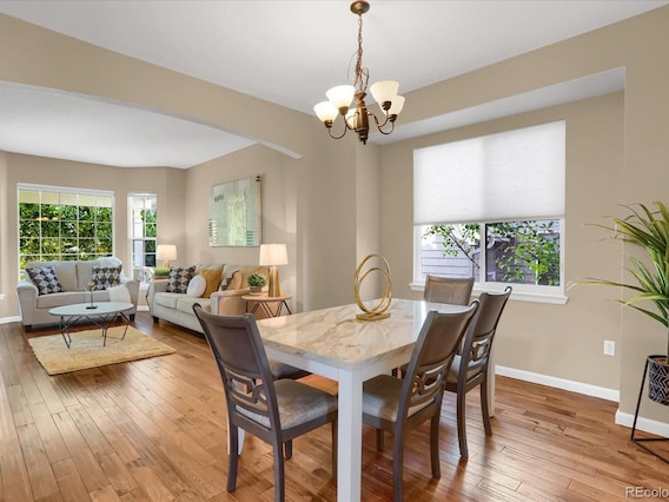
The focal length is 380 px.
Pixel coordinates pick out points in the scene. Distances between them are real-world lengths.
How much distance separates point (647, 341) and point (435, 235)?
2.01 meters

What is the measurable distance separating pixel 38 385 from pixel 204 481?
234 centimetres

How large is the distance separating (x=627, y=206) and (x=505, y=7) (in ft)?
5.08

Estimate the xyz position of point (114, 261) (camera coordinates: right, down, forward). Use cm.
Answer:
(-382, 17, 642)

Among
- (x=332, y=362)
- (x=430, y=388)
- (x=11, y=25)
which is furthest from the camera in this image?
(x=11, y=25)

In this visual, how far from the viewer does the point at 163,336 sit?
5.09 m

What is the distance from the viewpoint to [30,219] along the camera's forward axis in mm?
6219

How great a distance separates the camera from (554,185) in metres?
3.29

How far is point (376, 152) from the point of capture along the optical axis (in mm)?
4381

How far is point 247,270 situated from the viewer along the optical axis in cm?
519

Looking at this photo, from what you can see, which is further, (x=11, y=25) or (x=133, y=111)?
(x=133, y=111)

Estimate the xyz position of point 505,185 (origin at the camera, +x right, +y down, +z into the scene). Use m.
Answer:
(1.59, -0.61, 3.55)

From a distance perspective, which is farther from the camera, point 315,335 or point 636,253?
point 636,253

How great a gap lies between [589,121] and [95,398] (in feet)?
15.1

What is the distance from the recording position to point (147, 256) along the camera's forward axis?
7243 mm

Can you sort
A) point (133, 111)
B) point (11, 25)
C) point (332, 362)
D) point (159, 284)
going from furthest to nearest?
point (159, 284) → point (133, 111) → point (11, 25) → point (332, 362)

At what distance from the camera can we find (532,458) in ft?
7.25

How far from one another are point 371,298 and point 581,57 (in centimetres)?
284

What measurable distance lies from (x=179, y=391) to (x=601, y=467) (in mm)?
2993

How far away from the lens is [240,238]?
589 centimetres

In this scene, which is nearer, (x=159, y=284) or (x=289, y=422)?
(x=289, y=422)

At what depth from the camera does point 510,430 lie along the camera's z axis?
254cm

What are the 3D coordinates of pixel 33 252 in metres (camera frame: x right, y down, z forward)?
(-5.12, 0.03, 6.25)
